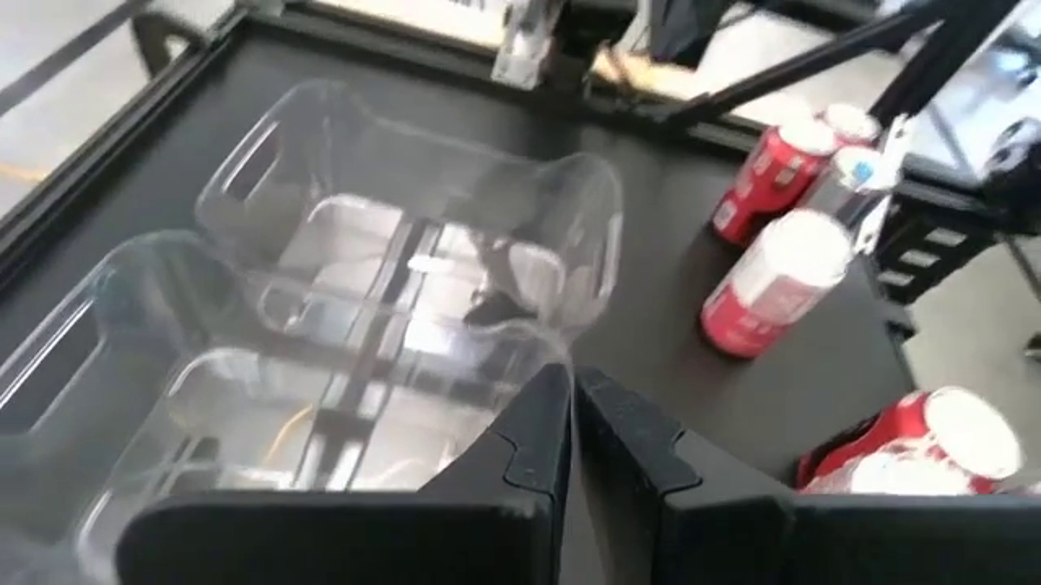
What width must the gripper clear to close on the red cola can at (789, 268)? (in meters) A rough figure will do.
Looks like 0.06 m.
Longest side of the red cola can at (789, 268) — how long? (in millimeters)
About 133 mm, I think.
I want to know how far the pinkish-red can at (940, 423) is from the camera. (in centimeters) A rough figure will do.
I'd say 30 cm.
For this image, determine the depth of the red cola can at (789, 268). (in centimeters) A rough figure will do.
I'd estimate 37 cm.
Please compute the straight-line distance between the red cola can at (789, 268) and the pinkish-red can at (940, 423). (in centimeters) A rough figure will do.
About 13 cm.
